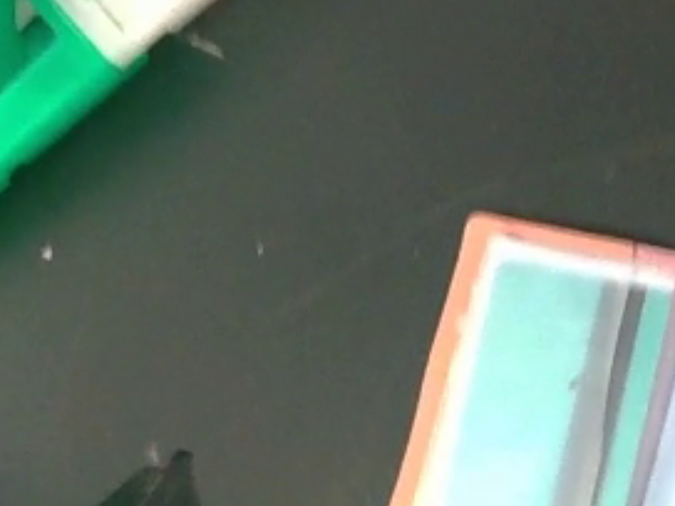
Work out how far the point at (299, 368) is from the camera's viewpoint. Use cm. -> Maybe 33.9 cm.
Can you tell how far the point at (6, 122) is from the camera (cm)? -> Close to 45.5 cm.
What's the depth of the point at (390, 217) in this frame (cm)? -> 32.4 cm from the camera.
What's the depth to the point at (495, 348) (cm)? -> Somewhere near 27.3 cm.
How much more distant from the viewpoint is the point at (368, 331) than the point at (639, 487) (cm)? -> The point at (368, 331) is 8.6 cm farther back.
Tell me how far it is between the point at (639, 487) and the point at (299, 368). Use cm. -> Around 13.7 cm.
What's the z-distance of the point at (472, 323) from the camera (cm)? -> 28.2 cm from the camera.
